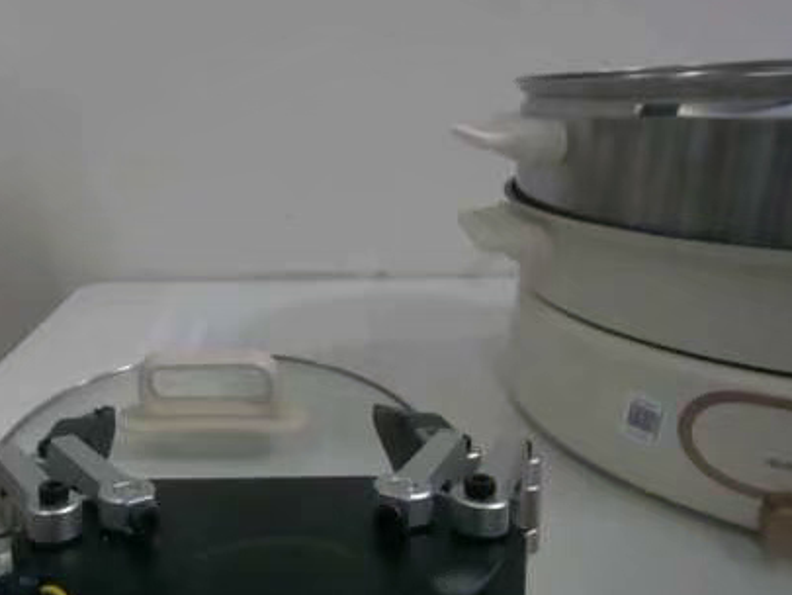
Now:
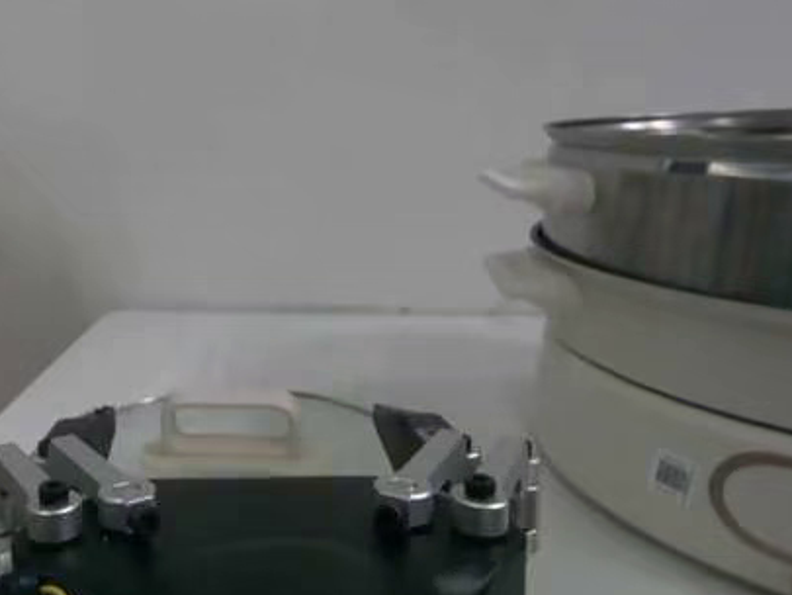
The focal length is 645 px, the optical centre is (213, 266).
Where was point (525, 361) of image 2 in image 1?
[499, 320]
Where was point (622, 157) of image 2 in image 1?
[594, 103]
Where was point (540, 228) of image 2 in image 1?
[514, 181]
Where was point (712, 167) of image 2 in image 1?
[682, 108]
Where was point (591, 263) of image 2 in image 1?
[564, 212]
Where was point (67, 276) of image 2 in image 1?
[41, 250]
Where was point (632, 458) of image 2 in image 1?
[605, 404]
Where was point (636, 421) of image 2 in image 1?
[609, 367]
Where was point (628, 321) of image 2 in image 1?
[601, 268]
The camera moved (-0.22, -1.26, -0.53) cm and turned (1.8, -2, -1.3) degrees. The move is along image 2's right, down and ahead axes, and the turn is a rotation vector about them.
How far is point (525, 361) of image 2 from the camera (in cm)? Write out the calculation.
In image 1: (499, 320)
Lens distortion: small
Corrected for the turn = (499, 320) rotated by (-1.8, 2, 1.3) degrees = (526, 348)
Shift in y = 348 - 361 = -13 px
Pixels from centre = 348 - 266 = 82 px
Depth = (focal length × move down - pixels from centre × move ahead) / shift = (645 × (-1.26) - 82 × (-0.53)) / (-13) = (-812.7 - (-43.46)) / (-13) = -769.24 / (-13) = 59.2 cm
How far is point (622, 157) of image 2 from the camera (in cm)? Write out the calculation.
In image 1: (594, 103)
Lens distortion: small
Corrected for the turn = (594, 103) rotated by (-1.8, 2, 1.3) degrees = (626, 130)
Shift in y = 130 - 157 = -27 px
Pixels from centre = 130 - 266 = -136 px
Depth = (focal length × move down - pixels from centre × move ahead) / shift = (645 × (-1.26) - (-136) × (-0.53)) / (-27) = (-812.7 - 72.08) / (-27) = -884.78 / (-27) = 32.8 cm
